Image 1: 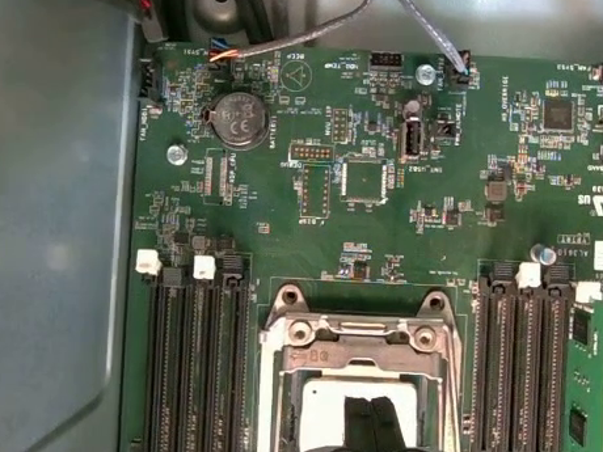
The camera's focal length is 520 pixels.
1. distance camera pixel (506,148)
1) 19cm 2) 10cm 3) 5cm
1
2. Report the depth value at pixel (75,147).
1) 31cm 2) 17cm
2
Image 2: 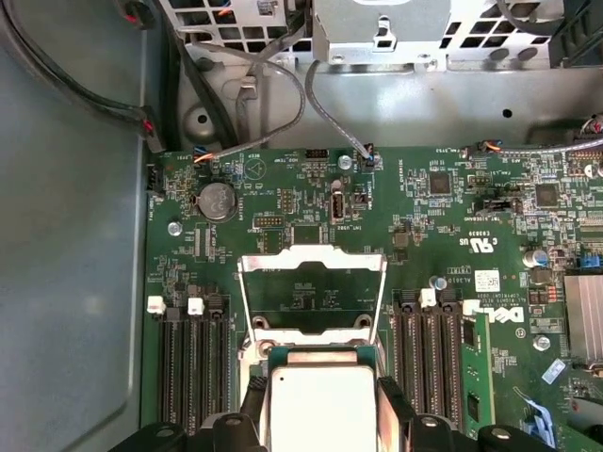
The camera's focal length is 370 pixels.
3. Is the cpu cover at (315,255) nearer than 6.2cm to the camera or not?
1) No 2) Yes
1
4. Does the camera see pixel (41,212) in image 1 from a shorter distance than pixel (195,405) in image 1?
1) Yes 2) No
1
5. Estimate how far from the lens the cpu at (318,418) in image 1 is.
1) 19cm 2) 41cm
1
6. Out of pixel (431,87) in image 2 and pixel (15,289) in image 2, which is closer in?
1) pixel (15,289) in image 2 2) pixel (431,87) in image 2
1
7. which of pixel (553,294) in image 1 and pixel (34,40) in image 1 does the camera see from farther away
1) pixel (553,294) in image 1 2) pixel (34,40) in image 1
1
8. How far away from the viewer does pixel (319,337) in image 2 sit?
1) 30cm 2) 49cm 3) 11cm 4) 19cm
4
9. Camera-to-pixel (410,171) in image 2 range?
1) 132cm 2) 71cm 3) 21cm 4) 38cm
3
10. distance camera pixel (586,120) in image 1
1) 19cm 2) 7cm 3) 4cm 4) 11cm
1
